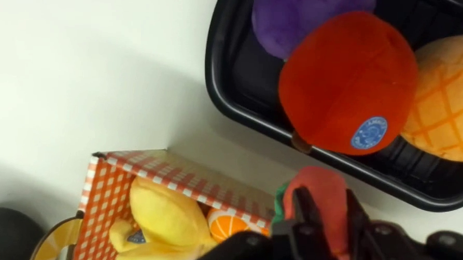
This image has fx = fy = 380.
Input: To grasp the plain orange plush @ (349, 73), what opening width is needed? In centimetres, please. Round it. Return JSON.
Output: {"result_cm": 7}
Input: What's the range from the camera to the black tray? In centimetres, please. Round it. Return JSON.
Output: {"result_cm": 27}
